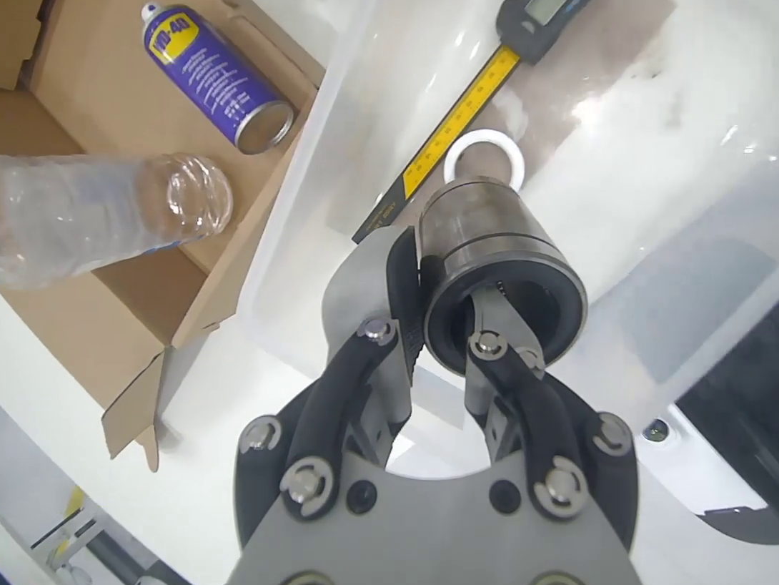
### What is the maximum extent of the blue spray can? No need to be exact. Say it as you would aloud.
twelve centimetres

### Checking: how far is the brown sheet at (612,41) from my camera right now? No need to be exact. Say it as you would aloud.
nineteen centimetres

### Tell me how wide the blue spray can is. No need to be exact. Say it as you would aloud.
four centimetres

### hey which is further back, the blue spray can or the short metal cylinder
the blue spray can

